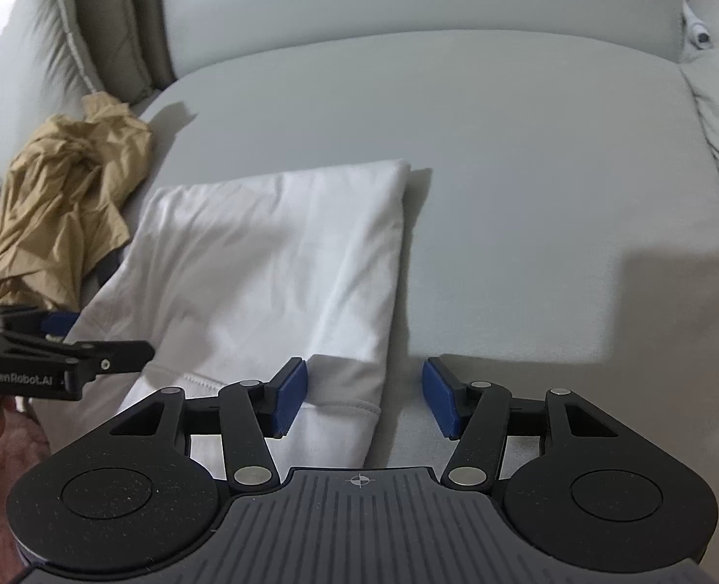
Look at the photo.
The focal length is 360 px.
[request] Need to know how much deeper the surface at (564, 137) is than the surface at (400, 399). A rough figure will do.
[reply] That's about 7 cm.
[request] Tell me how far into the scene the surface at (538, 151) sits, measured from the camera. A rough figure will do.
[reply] About 21 cm.
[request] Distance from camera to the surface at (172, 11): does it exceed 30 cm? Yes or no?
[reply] yes
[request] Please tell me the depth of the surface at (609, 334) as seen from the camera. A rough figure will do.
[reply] I'd say 13 cm.
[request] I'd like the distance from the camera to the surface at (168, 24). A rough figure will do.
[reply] Close to 50 cm.
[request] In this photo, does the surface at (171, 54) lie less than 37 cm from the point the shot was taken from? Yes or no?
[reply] no
